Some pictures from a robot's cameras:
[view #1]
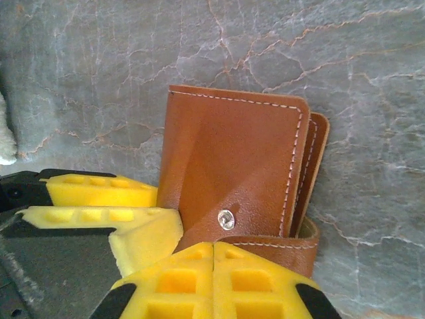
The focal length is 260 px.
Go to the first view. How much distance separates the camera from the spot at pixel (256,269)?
71 mm
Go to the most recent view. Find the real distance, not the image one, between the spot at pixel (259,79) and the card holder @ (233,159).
40 mm
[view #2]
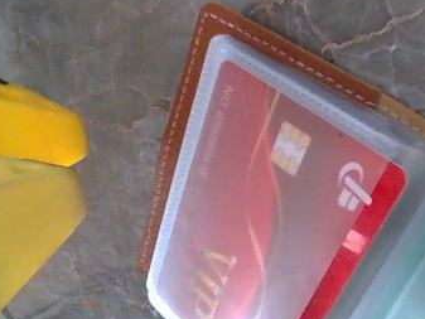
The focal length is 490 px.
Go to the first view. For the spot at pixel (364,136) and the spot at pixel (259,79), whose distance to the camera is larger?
the spot at pixel (259,79)
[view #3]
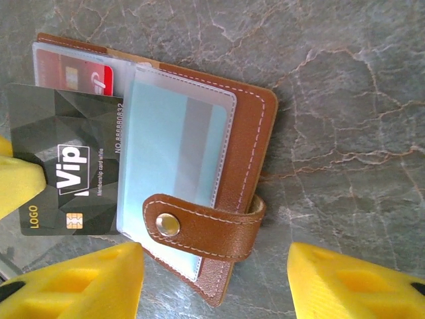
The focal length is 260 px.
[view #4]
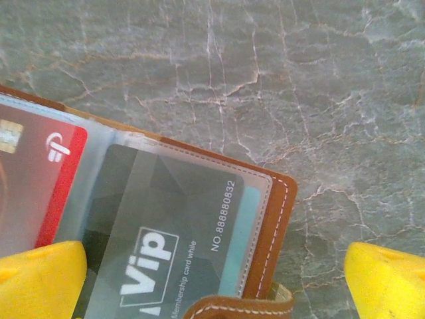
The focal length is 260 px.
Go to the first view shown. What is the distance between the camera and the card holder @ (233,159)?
103 mm
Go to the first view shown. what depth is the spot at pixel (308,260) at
97 mm
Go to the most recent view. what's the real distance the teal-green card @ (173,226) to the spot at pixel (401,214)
102 mm
